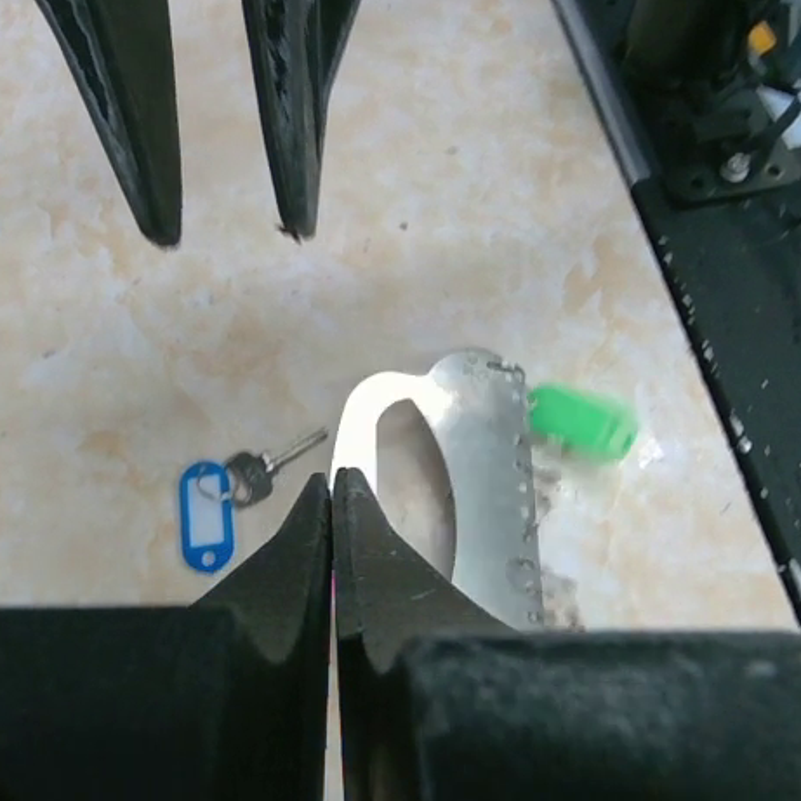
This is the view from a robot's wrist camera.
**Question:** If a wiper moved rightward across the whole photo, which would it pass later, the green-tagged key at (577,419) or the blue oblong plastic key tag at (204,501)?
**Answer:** the green-tagged key

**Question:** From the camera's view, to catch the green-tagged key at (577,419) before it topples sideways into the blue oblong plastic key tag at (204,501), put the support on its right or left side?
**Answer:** left

